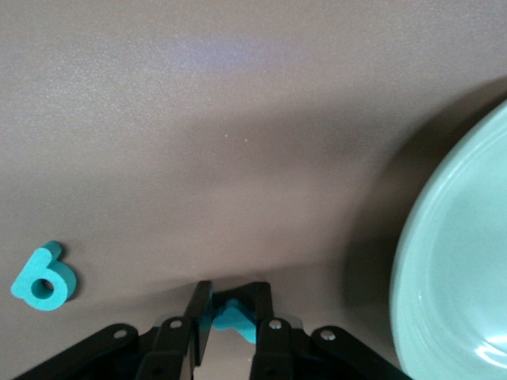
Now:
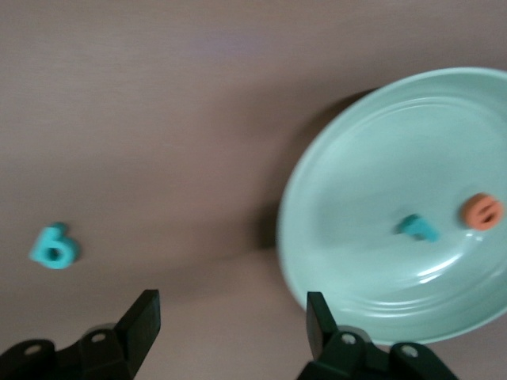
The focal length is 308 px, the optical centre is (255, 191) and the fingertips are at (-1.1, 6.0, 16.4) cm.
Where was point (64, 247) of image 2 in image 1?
[58, 278]
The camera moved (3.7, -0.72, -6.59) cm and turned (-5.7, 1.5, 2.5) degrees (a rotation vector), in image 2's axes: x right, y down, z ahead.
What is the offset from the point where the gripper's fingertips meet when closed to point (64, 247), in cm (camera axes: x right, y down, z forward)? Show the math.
Match in image 1: (58, 278)
Lens distortion: small
With the camera's turn undone = (58, 278) rotated by (5.7, -1.5, -2.5) degrees = (55, 255)
Shift in x = 55 - 64 = -9 px, too small to triangulate
Depth ≈ 21.7 cm
Right of the camera ≈ -13.6 cm
Down from the camera ≈ 4.0 cm
Offset = (right, down, depth) - fingertips = (-13.6, 4.0, 21.7) - (-1.1, 6.0, 16.4) = (-12.5, -2.0, 5.3) cm
Between the fingers? no
